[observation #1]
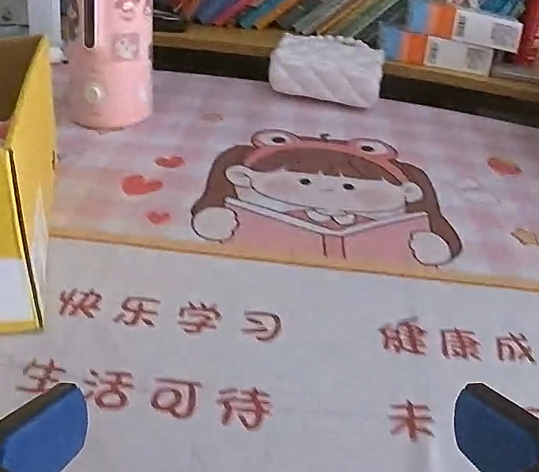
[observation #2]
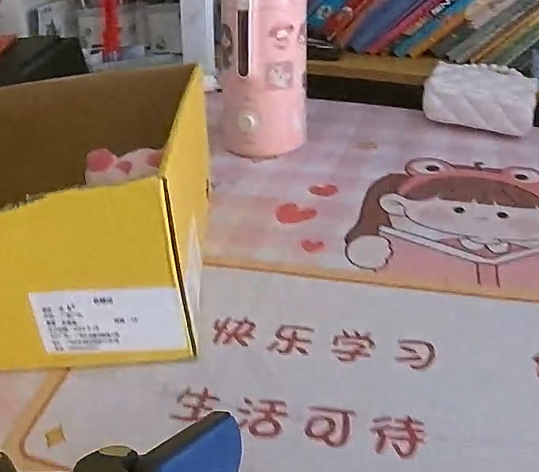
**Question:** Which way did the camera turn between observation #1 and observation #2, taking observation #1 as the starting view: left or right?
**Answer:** Left.

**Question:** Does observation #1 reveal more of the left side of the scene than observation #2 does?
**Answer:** No.

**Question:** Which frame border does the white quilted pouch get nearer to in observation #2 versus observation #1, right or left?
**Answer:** Right.

